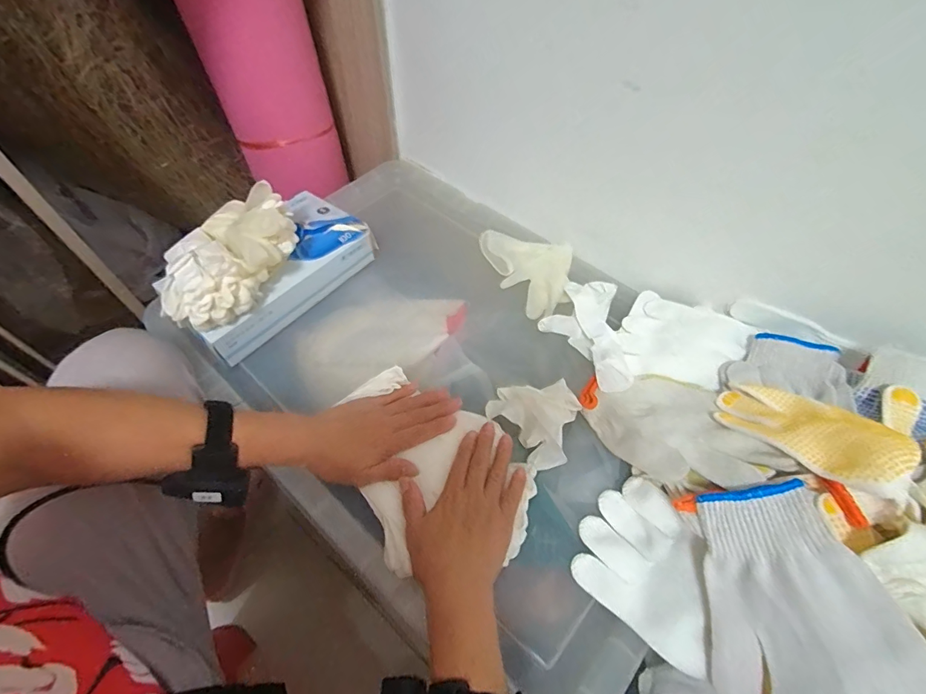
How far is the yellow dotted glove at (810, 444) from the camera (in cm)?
39.1
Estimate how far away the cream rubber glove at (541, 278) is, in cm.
63.0
